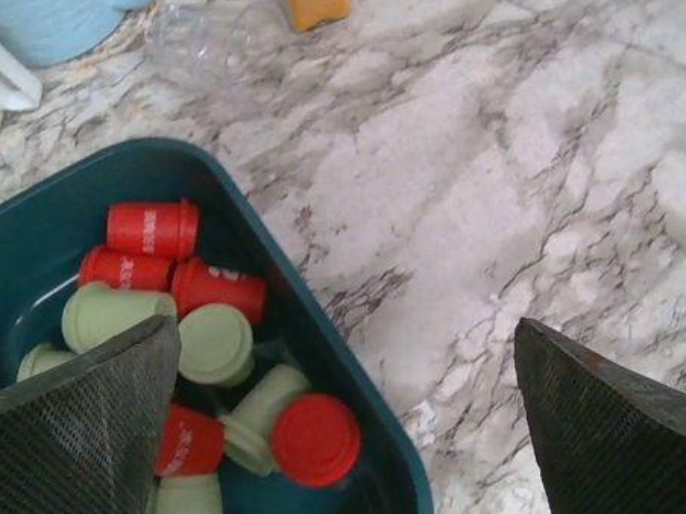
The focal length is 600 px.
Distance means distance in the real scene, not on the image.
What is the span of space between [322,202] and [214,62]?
13.5cm

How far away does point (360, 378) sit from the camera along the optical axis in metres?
0.224

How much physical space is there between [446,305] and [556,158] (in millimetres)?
110

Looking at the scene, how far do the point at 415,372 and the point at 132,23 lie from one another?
31.2 cm

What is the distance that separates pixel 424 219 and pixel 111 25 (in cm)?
25.4

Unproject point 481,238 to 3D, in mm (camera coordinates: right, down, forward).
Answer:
(75, -10, 319)

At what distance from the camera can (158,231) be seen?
301 millimetres

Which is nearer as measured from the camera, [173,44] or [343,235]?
[343,235]

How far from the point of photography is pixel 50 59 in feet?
1.296

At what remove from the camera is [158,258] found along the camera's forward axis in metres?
0.305

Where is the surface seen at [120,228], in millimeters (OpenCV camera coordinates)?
(-112, -14, 299)

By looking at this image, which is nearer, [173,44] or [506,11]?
[173,44]

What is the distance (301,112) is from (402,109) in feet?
0.207

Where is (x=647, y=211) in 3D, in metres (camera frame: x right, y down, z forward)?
(0.163, -0.024, 0.315)

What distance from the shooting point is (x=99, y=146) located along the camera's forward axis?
1.236 ft

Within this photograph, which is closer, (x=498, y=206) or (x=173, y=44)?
(x=498, y=206)

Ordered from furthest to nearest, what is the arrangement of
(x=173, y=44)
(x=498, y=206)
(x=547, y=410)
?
(x=173, y=44) > (x=498, y=206) > (x=547, y=410)

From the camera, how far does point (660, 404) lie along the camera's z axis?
0.290 ft

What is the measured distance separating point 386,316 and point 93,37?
0.900 ft

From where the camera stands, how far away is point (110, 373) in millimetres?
111

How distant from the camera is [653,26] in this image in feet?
1.215

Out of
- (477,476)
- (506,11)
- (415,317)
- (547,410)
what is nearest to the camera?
(547,410)

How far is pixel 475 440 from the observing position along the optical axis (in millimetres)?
271
